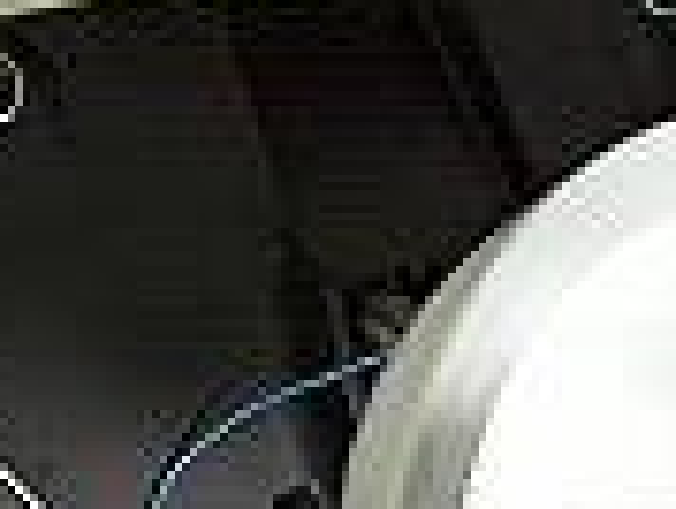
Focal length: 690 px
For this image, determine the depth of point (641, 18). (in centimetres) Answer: 59.3 cm
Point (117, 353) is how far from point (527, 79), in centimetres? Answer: 36.3 cm
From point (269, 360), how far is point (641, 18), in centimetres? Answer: 42.1 cm
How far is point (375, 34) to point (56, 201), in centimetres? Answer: 29.0 cm
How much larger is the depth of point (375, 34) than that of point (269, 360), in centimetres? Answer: 14.0 cm
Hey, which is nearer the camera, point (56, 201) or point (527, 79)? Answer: point (56, 201)
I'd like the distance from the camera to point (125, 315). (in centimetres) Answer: 40.0 cm
